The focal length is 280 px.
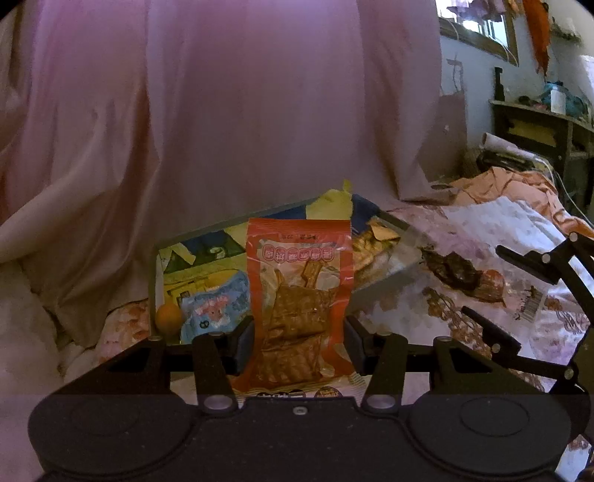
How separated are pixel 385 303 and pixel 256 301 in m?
0.228

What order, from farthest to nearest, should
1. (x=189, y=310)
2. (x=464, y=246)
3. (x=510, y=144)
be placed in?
(x=510, y=144) > (x=464, y=246) > (x=189, y=310)

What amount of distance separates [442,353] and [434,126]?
2.776 feet

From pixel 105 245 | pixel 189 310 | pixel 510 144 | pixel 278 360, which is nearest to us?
pixel 278 360

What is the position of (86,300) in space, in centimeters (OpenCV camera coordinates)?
(-32.1, 6.8, 32.4)

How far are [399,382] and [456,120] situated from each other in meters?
1.004

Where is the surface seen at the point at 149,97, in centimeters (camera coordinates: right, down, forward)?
(-21.0, -22.0, 29.8)

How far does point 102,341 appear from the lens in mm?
275

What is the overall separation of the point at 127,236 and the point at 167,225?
0.112 metres

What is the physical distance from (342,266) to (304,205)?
1.059 feet

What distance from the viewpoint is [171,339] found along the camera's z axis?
0.846ft

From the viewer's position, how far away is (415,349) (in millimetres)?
94

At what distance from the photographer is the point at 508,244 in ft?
1.466

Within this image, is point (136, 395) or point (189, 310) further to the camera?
point (189, 310)

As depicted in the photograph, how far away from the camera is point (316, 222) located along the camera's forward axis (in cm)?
19.7

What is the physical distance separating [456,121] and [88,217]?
3.431ft

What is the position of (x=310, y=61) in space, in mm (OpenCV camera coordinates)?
(21, -374, 440)

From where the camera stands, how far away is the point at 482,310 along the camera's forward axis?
0.588 feet

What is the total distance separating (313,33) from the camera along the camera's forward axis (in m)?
0.409

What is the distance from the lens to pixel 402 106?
0.575m

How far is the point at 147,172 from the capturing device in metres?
0.347

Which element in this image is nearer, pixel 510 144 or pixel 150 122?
pixel 150 122

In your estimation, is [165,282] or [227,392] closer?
[227,392]
